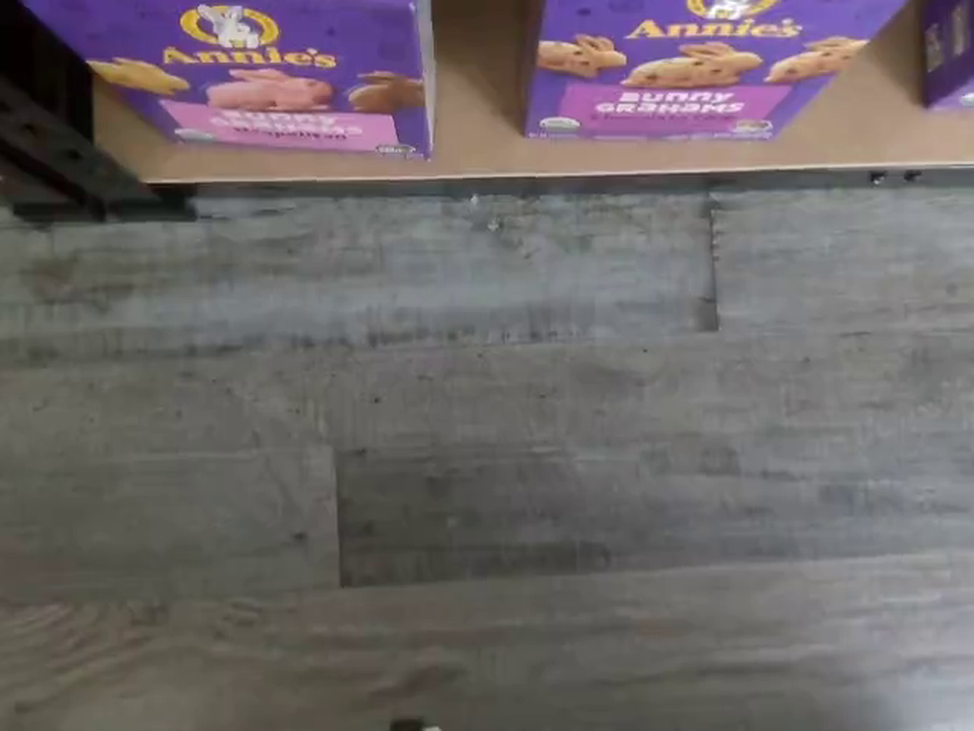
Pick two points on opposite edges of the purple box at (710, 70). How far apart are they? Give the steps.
Real size ≈ 13.5 cm
Edges: (534, 70), (839, 70)
Size in pixels = 839 − 534 = 305 px
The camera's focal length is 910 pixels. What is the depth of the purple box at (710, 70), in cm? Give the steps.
Distance from the camera = focal length × real size / size in pixels = 910 × 13.5 / 305 = 40.3 cm
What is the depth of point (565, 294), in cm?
57.2
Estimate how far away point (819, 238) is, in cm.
57.9
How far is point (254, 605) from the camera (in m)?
0.55
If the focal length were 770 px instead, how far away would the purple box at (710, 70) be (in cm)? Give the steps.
Distance from the camera = focal length × real size / size in pixels = 770 × 13.5 / 305 = 34.1 cm
